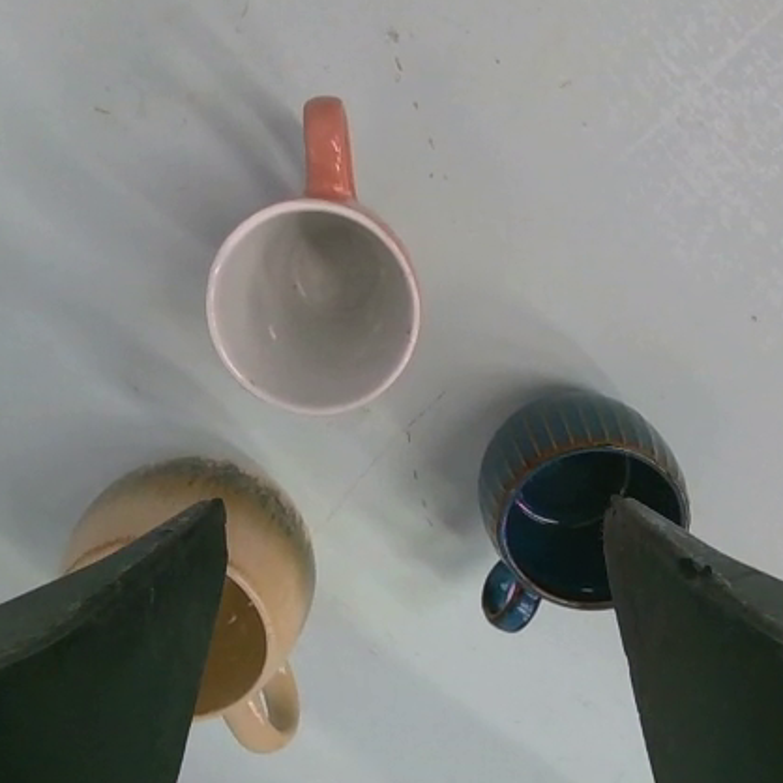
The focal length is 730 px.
Operator: To find the cream ceramic mug located at 250,686 in a copy of this photo flipped top-to-bottom, should you look on the right or left?
Robot: Left.
Operator: Which side edge of the image does the cream ceramic mug located at 250,686 manage to be nearer to than the dark blue mug located at 540,446, right or left?
Robot: Left.
